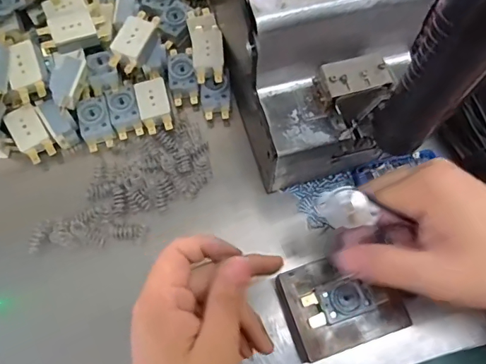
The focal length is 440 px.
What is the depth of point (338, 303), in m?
0.30
